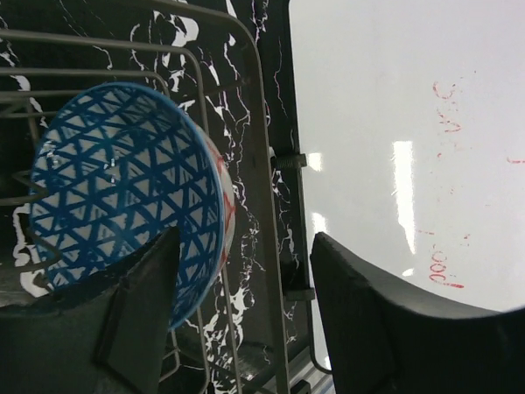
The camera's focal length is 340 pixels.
Q: fingertips—the blue bowl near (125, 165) distance?
(1) 4.5 cm
(2) 8.8 cm
A: (2)
Q: With respect to the gripper, is the whiteboard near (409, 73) located on the left or on the right?
(1) right
(2) left
A: (1)
Q: Still short of the whiteboard after the jaws advance 9 cm straight ahead?
(1) Yes
(2) No
A: (1)
